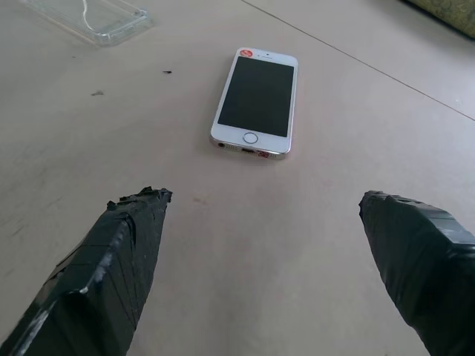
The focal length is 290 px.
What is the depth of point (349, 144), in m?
0.204
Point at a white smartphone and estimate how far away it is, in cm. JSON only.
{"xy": [257, 101], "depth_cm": 21.5}
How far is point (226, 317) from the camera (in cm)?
13.2
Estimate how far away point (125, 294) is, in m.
0.066
